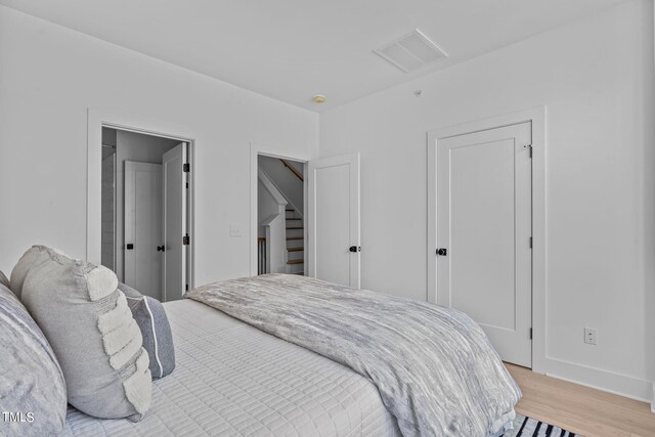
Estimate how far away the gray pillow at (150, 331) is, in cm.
115.1
